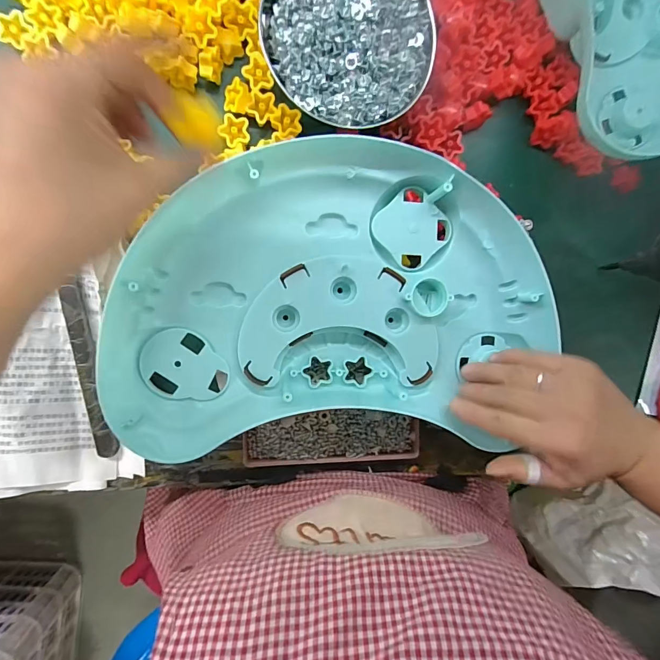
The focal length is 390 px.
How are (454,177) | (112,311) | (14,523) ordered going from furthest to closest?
(14,523)
(454,177)
(112,311)

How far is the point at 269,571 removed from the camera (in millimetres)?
201

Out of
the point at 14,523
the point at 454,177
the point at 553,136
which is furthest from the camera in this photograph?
the point at 14,523

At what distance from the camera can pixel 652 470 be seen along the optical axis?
10.57 inches

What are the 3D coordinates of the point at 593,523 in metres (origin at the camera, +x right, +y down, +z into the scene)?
(0.559, 0.410, 0.822)

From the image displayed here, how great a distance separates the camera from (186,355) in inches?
11.62

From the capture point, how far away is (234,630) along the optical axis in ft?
0.569

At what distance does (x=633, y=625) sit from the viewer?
3.955 ft

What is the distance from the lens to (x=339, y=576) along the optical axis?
0.194 m

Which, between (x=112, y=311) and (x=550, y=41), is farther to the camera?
(x=550, y=41)

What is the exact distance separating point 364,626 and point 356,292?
0.214 meters

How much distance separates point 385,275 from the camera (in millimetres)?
313

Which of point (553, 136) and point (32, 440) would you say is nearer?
point (32, 440)

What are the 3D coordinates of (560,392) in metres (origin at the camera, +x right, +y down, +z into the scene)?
(0.155, 0.042, 0.260)

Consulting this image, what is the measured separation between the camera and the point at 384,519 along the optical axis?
0.906 ft

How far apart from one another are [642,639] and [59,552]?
1718mm

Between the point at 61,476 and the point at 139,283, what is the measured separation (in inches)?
7.54

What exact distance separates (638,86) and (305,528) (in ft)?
1.496

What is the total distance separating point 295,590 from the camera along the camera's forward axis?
0.618 ft

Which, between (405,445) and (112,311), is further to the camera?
(405,445)

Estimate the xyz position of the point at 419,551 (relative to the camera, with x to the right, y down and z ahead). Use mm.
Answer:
(48, 118, 206)

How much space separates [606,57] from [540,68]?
0.051m

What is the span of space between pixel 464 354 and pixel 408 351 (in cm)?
5.1
